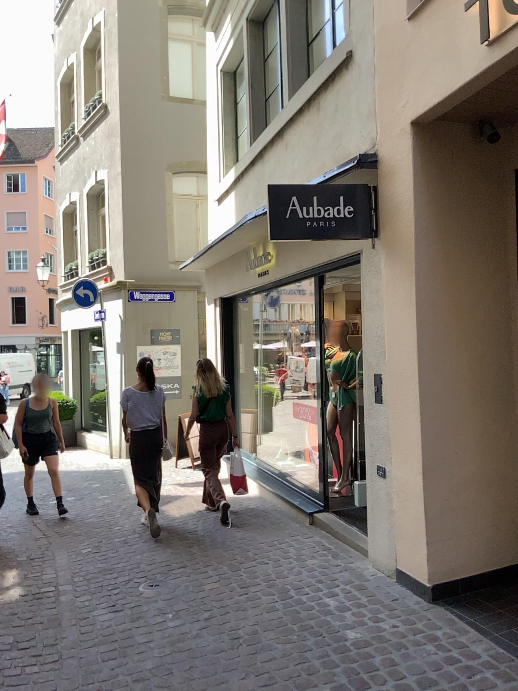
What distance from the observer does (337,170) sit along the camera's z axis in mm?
3898

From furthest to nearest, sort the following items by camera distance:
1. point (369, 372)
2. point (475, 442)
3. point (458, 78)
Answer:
point (369, 372) > point (475, 442) > point (458, 78)

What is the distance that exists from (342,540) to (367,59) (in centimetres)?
360

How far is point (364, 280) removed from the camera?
3.92 meters

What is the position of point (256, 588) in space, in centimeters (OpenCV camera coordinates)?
(-2, 162, 379)

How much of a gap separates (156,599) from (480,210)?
3.23 meters

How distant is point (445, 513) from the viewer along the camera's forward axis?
3502mm

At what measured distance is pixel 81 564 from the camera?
4445mm

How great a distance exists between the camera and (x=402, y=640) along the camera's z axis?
2941mm

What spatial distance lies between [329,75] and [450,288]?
188 cm

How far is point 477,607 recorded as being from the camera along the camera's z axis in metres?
3.24

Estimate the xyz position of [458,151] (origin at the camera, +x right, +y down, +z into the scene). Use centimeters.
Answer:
(124, -120, 357)

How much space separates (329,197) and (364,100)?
789mm

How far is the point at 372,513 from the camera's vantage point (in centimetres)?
405

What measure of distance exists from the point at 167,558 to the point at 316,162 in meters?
3.27

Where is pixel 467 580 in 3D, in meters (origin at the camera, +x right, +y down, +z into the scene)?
(1.28, 1.47, 3.56)

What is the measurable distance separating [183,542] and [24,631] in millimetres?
1704

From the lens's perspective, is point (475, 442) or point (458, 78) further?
point (475, 442)

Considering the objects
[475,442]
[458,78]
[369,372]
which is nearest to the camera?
[458,78]

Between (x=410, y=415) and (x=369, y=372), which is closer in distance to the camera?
(x=410, y=415)

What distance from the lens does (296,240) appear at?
391 cm

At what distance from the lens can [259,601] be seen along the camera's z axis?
3562 mm
